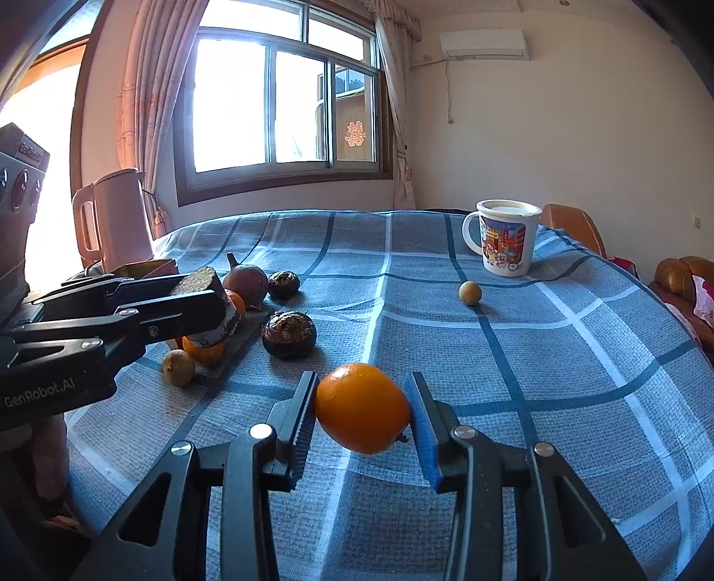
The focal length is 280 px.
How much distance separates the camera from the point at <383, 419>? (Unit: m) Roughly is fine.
approx. 0.09 metres

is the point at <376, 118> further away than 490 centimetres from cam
no

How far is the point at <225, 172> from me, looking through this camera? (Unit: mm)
approx. 1211 millimetres

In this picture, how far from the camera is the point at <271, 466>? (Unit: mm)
approx. 67 millimetres

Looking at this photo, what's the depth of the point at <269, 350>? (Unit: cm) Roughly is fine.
approx. 20 centimetres

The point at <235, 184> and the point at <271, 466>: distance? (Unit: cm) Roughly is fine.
approx. 151 centimetres

